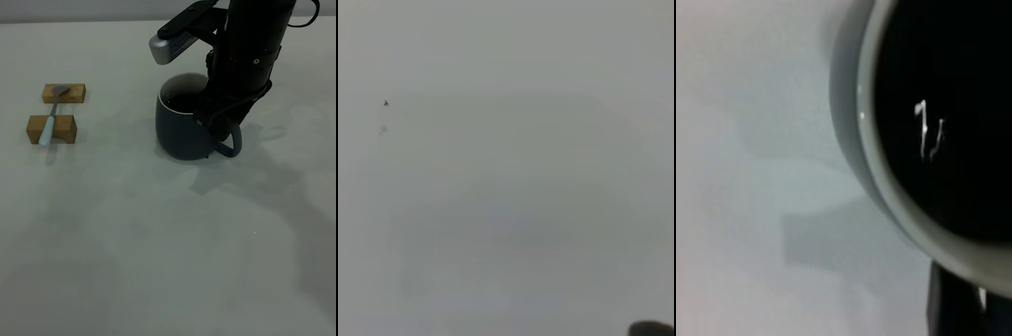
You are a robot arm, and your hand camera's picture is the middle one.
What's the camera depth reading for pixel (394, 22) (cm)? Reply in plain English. Around 57.1 centimeters.
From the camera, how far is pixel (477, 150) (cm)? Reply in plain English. 52.2 centimeters, roughly.
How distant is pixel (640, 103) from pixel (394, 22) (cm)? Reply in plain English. Roughly 18.6 centimeters in a straight line.
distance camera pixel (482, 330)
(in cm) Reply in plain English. 46.6 centimeters from the camera.
